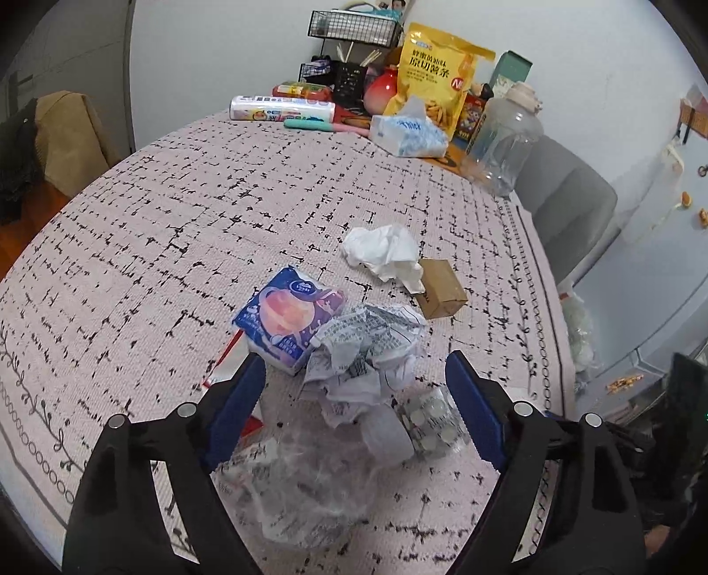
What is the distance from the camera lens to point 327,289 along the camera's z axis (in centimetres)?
19.4

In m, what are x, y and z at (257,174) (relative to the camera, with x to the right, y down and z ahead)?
(-0.118, -0.134, 0.302)

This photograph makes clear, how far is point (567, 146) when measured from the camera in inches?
25.09

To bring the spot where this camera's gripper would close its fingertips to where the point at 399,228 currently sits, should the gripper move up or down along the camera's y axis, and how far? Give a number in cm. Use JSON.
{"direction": "up", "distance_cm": 7.7}

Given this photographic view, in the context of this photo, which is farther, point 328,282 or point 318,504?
point 328,282

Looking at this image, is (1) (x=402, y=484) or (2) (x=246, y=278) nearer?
(1) (x=402, y=484)

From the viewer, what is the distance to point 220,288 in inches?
7.57

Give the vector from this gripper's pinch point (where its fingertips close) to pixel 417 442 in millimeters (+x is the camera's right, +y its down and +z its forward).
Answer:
(40, 63, 13)

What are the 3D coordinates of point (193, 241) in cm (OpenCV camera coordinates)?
(-14.4, -3.8, 21.4)

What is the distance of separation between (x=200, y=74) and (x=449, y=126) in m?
1.082

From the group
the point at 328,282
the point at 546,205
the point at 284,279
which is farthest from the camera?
the point at 546,205

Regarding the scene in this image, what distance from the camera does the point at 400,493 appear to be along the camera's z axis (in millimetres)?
128

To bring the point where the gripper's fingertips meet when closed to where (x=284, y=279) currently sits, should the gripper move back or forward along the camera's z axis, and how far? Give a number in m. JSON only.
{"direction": "forward", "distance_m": 0.058}

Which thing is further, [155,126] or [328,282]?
[155,126]

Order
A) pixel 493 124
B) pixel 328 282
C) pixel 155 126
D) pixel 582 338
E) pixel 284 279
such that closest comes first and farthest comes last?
pixel 284 279
pixel 328 282
pixel 493 124
pixel 582 338
pixel 155 126

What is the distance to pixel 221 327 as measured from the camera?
6.82 inches

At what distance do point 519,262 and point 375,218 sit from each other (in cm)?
20.6

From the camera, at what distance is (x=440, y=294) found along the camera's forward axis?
0.205m

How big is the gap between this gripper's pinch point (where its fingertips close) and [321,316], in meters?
0.051

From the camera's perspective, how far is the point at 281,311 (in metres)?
0.171

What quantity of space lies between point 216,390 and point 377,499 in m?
0.121

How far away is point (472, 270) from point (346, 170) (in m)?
0.212

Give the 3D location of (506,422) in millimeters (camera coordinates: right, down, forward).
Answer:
(47, 42, 65)

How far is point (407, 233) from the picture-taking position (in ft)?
0.651

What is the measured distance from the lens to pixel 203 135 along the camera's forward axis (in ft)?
1.172

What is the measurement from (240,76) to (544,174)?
3.832 feet

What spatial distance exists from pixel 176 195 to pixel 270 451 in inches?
10.93
